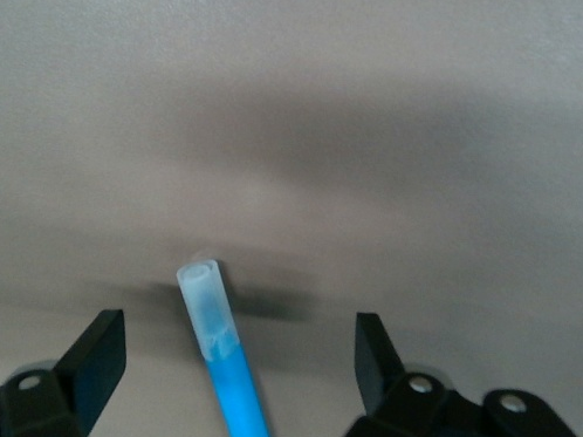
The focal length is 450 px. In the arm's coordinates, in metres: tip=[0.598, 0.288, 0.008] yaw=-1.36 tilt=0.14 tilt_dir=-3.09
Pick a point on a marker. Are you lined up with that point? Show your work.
Marker: pixel (219, 347)
Going straight down, the gripper lands at: (246, 312)
Error right in the image: about -0.010 m
Error up in the image: about -0.009 m
Image right, in the arm's axes = (cos(yaw), sin(yaw)) = (cos(-1.36), sin(-1.36)) = (0.209, -0.978)
Image up, in the arm's axes = (-sin(yaw), cos(yaw)) = (0.978, 0.209)
Move = error right * image right + error up * image up = -0.010 * (0.209, -0.978) + (-0.009) * (0.978, 0.209) = (-0.011, 0.008) m
Goal = tip + move = (0.598, 0.288) + (-0.011, 0.008) = (0.587, 0.296) m
Distance to move = sqrt((-0.011)^2 + 0.008^2) = 0.014 m
Lined up (within 0.02 m)? 0.014 < 0.02, so yes
